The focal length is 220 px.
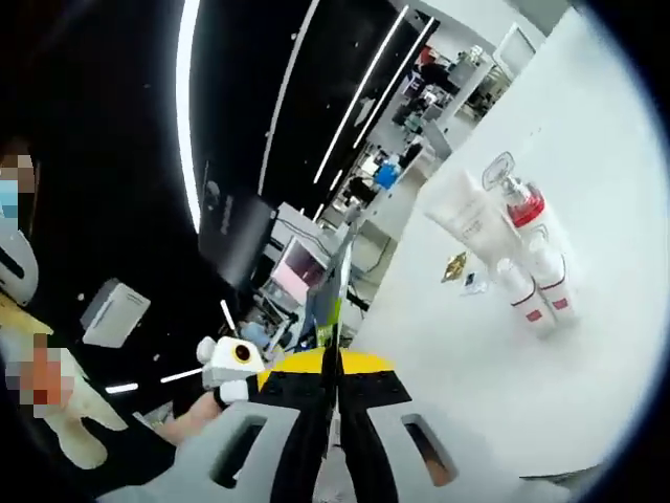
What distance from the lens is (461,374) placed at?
0.225 m

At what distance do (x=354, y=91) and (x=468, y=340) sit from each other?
526.2 cm

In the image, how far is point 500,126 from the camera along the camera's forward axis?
50.7 cm

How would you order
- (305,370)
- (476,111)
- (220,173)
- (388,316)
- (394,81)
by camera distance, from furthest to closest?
(394,81), (476,111), (220,173), (388,316), (305,370)

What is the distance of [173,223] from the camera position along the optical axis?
2.386m

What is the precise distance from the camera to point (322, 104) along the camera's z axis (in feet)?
11.823

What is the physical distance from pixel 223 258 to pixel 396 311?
0.812 meters

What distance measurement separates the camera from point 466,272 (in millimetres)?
365

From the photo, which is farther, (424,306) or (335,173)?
(335,173)

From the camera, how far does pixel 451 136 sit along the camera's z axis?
1768 mm

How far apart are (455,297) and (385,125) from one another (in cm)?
556.3

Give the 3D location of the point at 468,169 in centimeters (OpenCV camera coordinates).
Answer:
(48.1, -29.4, 63.4)

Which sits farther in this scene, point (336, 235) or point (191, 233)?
point (336, 235)

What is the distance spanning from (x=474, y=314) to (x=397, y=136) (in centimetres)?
557.7

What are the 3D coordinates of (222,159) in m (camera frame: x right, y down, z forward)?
(-1.516, -1.288, 2.616)

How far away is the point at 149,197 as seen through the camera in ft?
5.869

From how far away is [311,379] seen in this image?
7.7 centimetres
